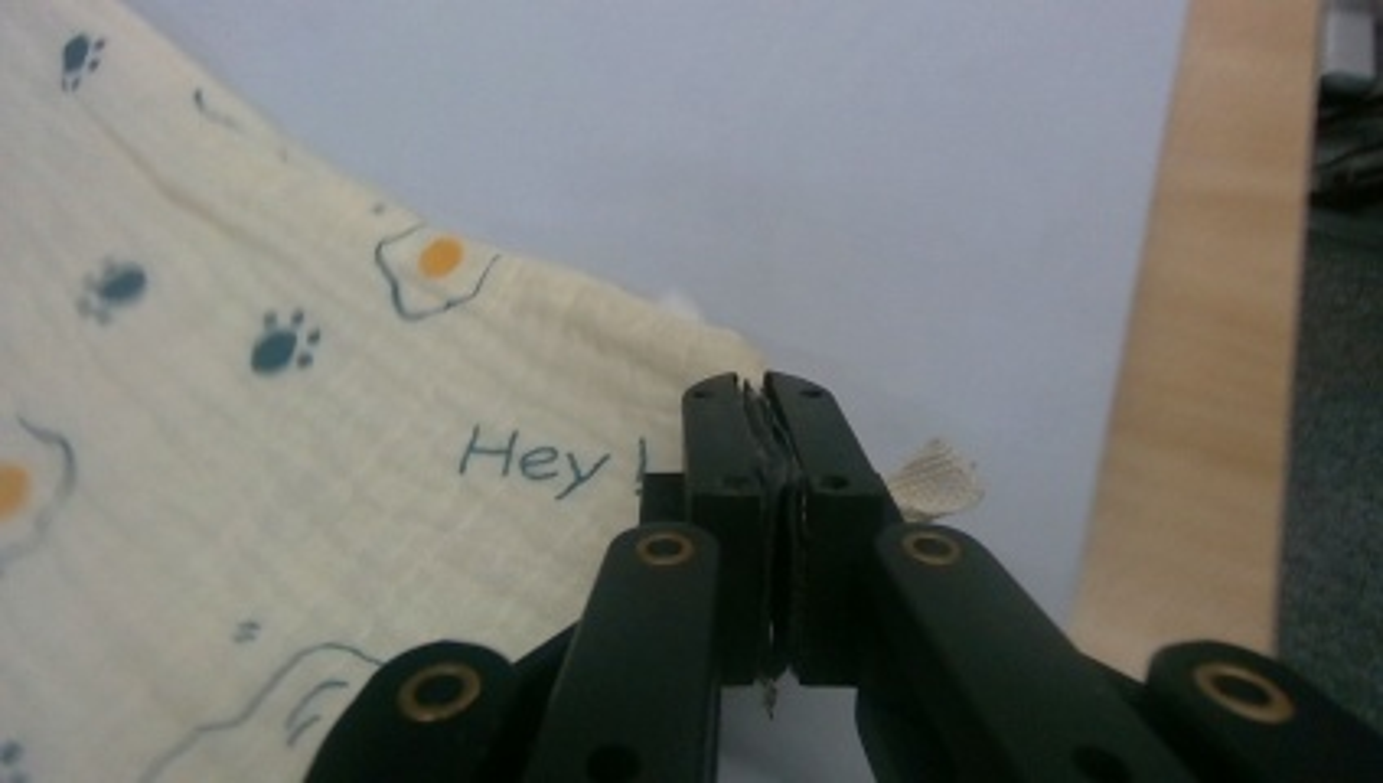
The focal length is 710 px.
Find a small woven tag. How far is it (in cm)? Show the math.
Pixel: (937, 477)
Endpoints: (913, 457), (954, 512)
Apparent size = √((954 − 913)² + (512 − 457)²) = 69 px
Physical size ≈ 1.1 cm
Distance = focal length × physical size / apparent size = 710 × 1.1 / 69 = 11.3 cm
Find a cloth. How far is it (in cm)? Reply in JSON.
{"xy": [327, 406], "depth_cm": 13.8}
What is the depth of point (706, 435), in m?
0.09
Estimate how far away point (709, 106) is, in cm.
18.5
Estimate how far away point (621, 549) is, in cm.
7.0
